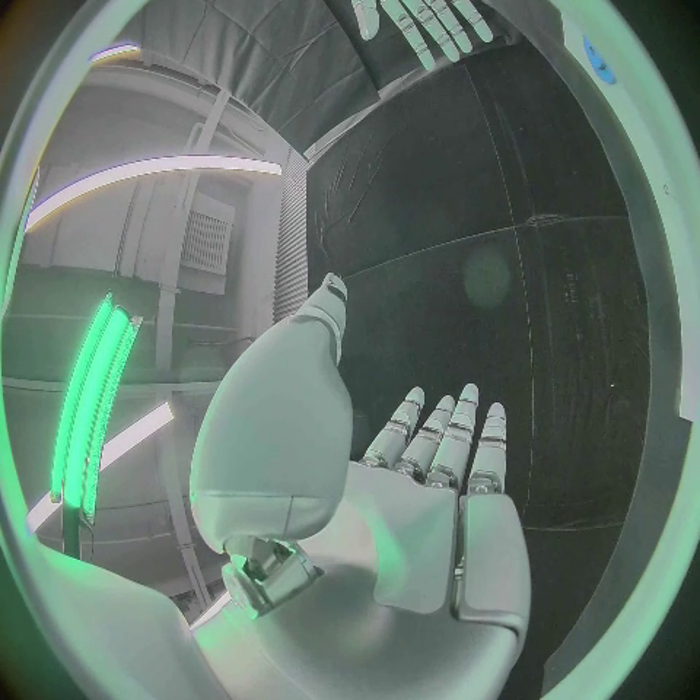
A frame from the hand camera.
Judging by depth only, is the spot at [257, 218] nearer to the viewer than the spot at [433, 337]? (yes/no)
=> No
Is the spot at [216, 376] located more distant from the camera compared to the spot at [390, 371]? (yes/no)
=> Yes
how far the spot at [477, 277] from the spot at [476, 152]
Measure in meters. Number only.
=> 0.38
